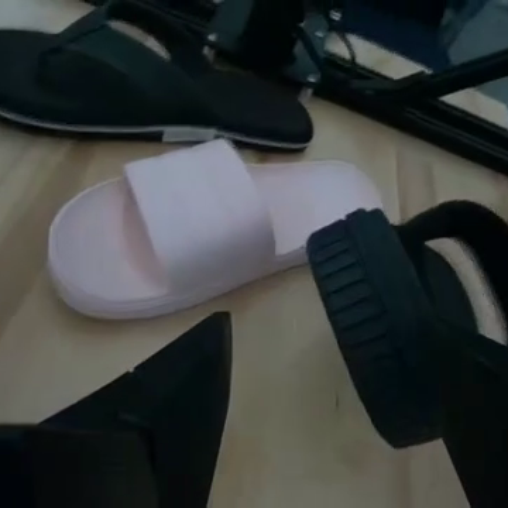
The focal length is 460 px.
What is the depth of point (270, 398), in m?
0.282
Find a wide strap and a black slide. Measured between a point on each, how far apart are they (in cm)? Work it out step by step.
Wide strap: at (206, 218), depth ≈ 27.4 cm
Black slide: at (75, 82), depth ≈ 33.4 cm
Difference across the image ≈ 15.1 cm
Depth difference = 33.4 − 27.4 = 6.0 cm
Straight-line distance = √(difference across the image² + depth difference²) = √(15.1² + 6.0²) = 16.2 cm
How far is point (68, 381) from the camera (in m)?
0.245
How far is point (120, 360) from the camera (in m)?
0.262
